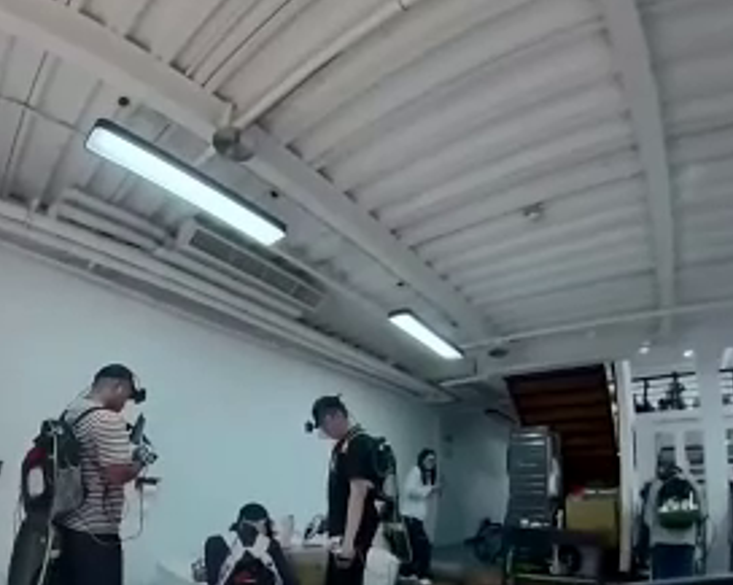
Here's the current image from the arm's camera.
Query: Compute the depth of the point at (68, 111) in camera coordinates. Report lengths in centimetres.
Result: 190 centimeters
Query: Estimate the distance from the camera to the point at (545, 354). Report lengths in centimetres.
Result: 448 centimeters
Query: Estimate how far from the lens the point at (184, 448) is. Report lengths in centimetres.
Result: 287 centimeters
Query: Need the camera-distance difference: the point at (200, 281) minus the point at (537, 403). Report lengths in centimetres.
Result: -219 centimeters
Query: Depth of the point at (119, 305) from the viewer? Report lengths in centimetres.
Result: 285 centimeters
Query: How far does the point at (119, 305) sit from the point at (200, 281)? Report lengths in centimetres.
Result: 67 centimeters
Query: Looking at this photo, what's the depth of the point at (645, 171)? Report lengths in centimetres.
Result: 199 centimeters
